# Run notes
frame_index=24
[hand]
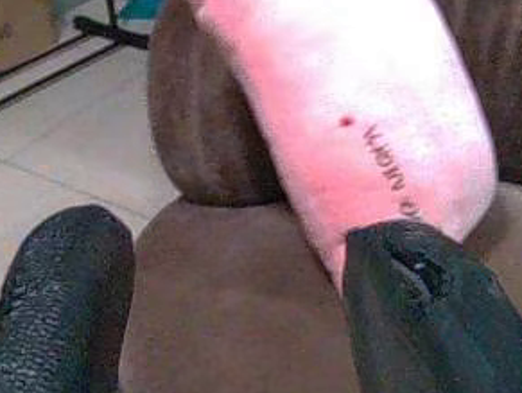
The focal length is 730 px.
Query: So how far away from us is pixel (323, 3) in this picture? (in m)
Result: Around 0.609 metres
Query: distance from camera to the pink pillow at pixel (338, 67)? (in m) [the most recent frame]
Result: Around 0.607 metres
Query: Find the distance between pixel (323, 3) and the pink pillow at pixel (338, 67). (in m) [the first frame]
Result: Around 0.055 metres
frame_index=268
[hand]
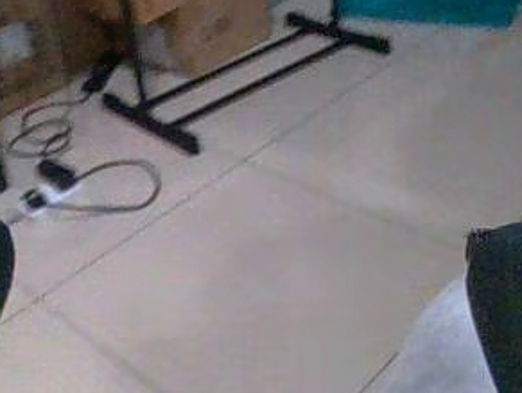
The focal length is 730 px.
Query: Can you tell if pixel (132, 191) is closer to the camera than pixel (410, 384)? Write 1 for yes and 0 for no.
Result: 0
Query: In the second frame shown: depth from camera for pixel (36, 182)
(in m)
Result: Around 1.558 metres
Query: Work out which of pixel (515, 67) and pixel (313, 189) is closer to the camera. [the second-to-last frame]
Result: Pixel (313, 189)
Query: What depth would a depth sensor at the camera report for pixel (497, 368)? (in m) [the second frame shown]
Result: Around 0.099 metres
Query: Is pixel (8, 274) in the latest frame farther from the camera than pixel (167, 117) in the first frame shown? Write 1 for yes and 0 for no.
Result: 0
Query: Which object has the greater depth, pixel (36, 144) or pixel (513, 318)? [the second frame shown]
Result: Pixel (36, 144)
